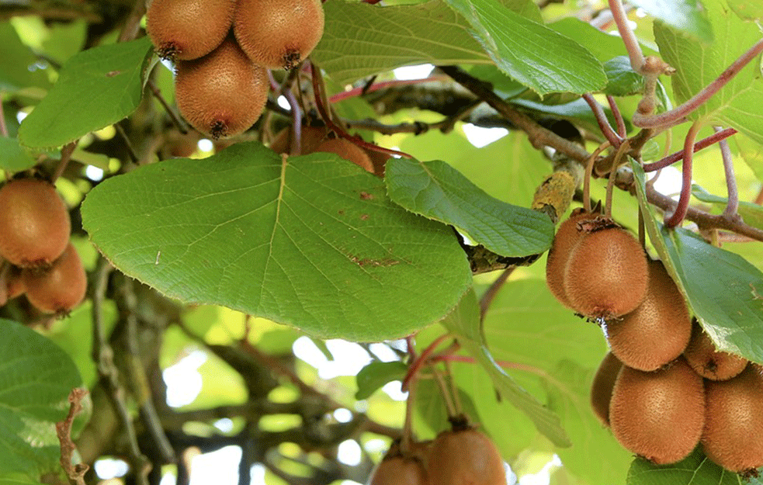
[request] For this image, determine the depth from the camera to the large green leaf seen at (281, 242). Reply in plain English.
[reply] I'd estimate 0.822 m.
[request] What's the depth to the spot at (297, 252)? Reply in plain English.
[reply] Approximately 0.818 m.
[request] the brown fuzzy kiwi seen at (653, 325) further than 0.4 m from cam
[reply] Yes.
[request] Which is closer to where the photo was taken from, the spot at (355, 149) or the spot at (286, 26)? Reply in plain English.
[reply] The spot at (286, 26) is closer to the camera.
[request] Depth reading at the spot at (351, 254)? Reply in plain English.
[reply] Approximately 0.823 m.
